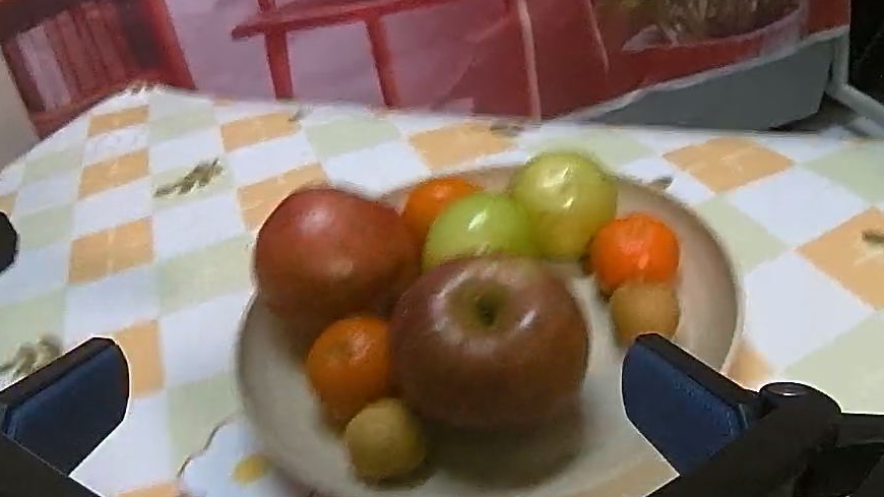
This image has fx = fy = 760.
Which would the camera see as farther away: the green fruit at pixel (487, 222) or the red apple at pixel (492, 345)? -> The green fruit sits farther back.
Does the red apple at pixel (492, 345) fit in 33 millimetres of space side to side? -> no
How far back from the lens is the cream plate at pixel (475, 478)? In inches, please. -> Somewhere near 9.3 inches.
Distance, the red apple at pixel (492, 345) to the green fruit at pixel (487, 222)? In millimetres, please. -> I get 77 millimetres.
